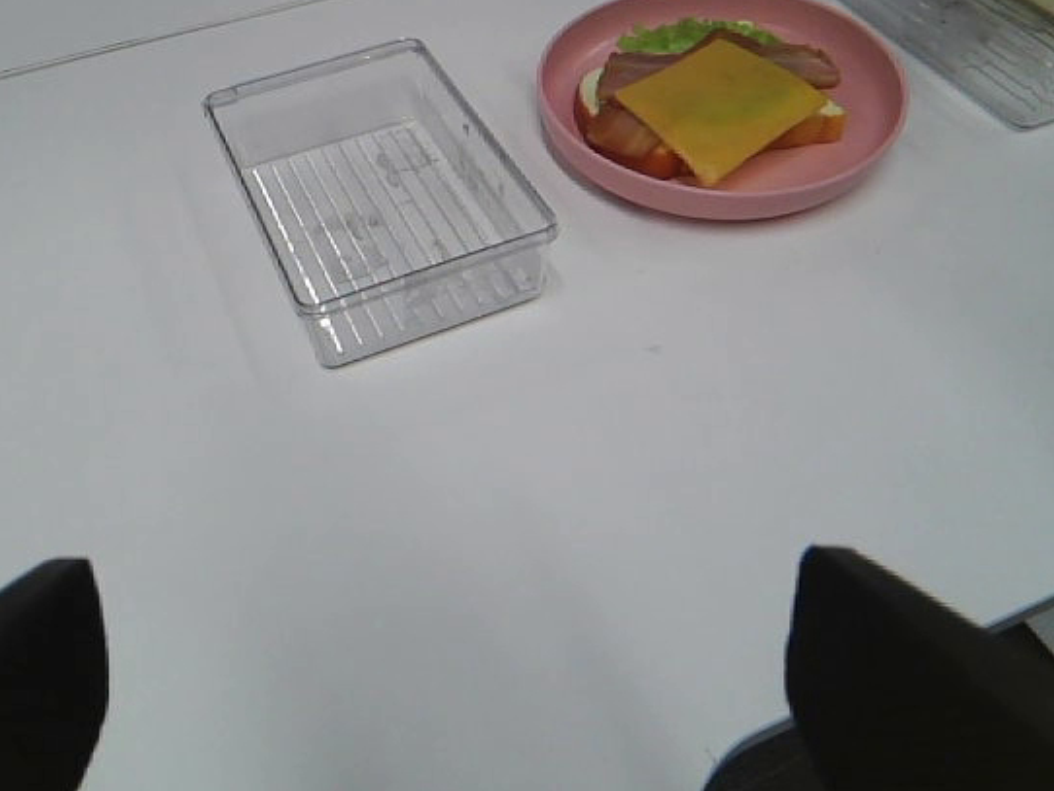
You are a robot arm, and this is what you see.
Distance of the sandwich @ (714,102) relative to the tray @ (380,199) (millimetres)?
Around 197 mm
The tray — how wide is it in reality (millimetres)?
Around 136 mm
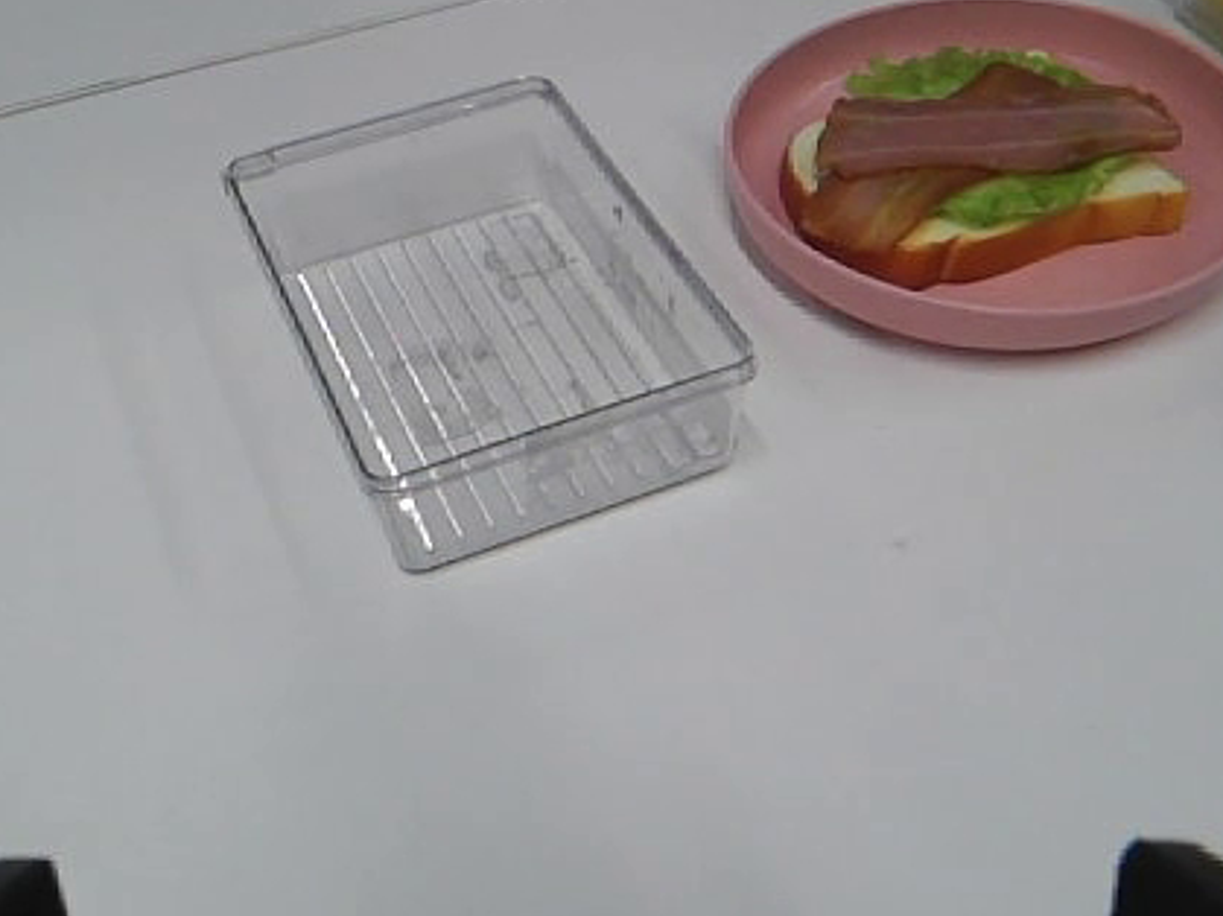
Distance of the tray @ (488,319) relative to the sandwich @ (985,156) (millimetres)?
Around 198 mm
